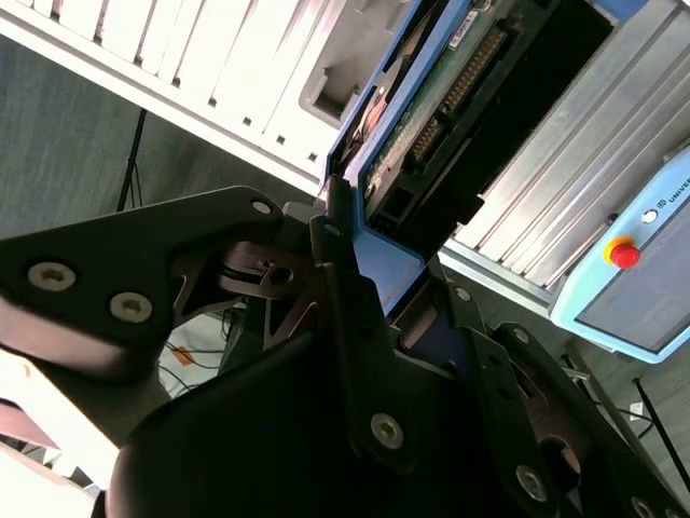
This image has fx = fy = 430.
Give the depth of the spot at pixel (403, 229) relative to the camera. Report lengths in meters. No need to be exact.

Roughly 0.13 meters.

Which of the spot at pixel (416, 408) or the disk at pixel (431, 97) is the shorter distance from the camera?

The spot at pixel (416, 408) is nearer the lens.

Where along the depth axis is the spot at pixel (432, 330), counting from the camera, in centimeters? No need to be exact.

Maybe 12 centimeters.

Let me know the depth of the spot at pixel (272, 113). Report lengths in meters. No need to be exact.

It's roughly 0.45 meters from the lens.

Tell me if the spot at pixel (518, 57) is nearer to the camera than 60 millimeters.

no

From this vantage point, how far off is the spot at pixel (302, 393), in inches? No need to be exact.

It's 3 inches away.

